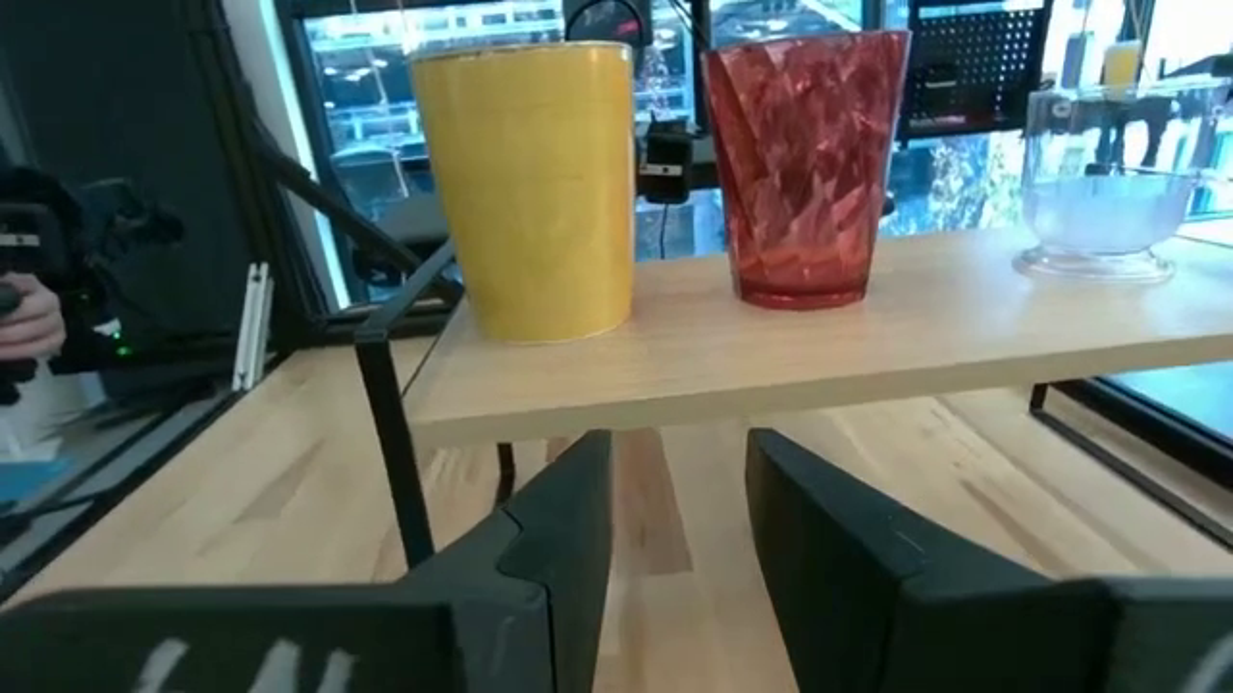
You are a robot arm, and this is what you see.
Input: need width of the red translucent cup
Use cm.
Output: 7.3
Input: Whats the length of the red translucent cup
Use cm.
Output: 11.6
